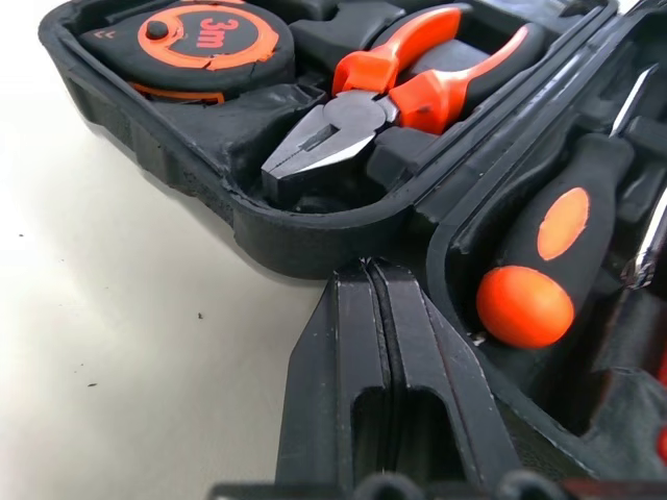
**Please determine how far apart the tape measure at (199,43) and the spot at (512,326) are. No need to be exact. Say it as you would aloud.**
five inches

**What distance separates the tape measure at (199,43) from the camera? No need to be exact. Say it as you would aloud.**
five inches

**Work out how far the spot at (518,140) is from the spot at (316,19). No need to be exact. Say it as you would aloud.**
four inches

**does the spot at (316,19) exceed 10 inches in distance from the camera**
no

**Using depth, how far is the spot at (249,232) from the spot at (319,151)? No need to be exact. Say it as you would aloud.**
one inch

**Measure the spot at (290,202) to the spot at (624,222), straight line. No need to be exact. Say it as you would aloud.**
four inches

